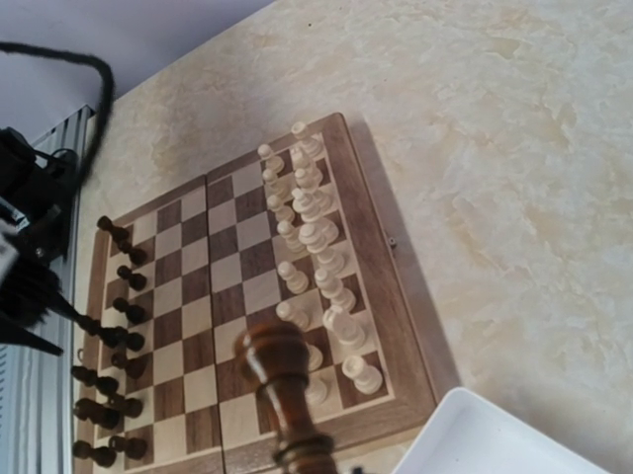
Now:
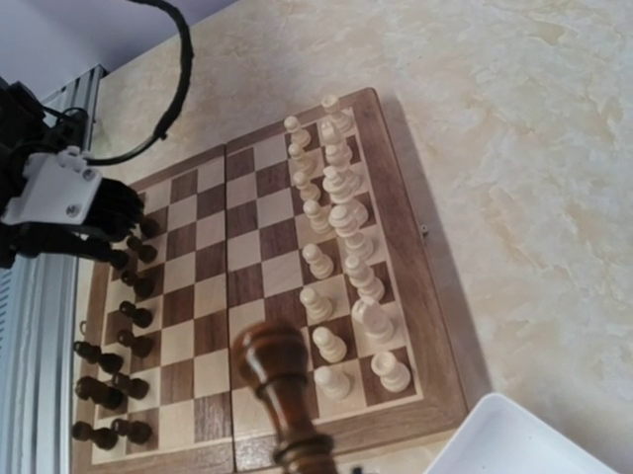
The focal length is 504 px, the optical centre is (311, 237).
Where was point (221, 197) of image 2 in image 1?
[203, 224]
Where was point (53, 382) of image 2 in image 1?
[55, 409]
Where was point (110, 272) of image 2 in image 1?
[103, 301]
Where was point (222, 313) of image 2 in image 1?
[207, 332]
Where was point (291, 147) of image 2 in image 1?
[265, 173]
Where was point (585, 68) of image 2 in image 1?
[539, 78]
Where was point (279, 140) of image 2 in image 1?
[256, 167]
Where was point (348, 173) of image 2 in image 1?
[318, 193]
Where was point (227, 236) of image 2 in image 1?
[210, 260]
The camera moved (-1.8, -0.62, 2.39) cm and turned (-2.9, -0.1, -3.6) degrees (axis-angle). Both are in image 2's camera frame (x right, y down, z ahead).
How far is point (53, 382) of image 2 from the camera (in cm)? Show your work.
In image 1: (55, 409)
Lens distortion: too large to triangulate
Depth ~ 42.1 cm
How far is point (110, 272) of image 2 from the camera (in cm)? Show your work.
In image 1: (103, 301)
Lens distortion: too large to triangulate
Depth ~ 42.9 cm
